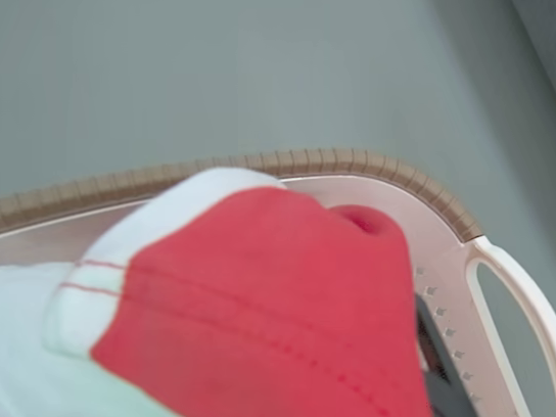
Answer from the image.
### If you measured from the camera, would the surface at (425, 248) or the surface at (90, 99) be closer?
the surface at (425, 248)

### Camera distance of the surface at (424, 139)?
440mm

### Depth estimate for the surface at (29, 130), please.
383mm

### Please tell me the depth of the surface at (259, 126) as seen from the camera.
416mm

